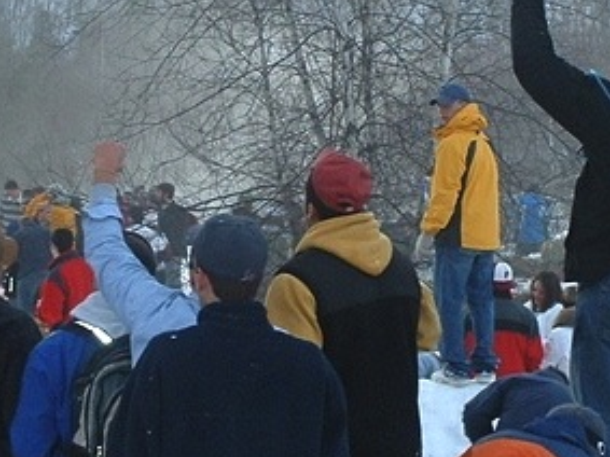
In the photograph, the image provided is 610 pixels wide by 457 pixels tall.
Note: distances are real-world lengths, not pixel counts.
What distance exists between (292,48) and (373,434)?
966 centimetres

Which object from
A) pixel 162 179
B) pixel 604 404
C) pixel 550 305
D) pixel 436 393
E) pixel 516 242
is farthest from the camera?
pixel 516 242

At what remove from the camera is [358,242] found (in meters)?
5.54

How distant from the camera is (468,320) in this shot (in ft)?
36.6

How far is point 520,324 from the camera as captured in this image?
10.9 metres

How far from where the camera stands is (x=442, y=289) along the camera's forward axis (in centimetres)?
1063

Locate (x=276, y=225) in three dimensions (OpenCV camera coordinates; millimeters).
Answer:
(-243, -28, 14841)

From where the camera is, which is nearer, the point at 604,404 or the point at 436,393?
the point at 604,404

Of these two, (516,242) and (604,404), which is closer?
(604,404)

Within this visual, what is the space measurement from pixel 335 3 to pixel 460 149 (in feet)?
16.4

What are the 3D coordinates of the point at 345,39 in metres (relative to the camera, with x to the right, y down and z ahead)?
(0.36, -1.65, 14.76)

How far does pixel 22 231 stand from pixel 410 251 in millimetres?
5290

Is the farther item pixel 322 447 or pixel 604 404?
pixel 604 404

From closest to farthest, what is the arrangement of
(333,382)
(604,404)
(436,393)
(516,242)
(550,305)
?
1. (333,382)
2. (604,404)
3. (436,393)
4. (550,305)
5. (516,242)

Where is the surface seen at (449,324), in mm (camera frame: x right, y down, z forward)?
(921, 612, 10741)

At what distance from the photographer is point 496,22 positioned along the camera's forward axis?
51.8 feet

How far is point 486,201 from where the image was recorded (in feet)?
33.4

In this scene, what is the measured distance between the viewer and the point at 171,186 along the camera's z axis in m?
16.1

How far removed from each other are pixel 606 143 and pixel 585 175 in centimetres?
19

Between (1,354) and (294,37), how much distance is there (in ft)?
31.6

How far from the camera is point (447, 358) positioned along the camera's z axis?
10774 mm

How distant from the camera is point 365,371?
218 inches

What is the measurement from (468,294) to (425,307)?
196 inches
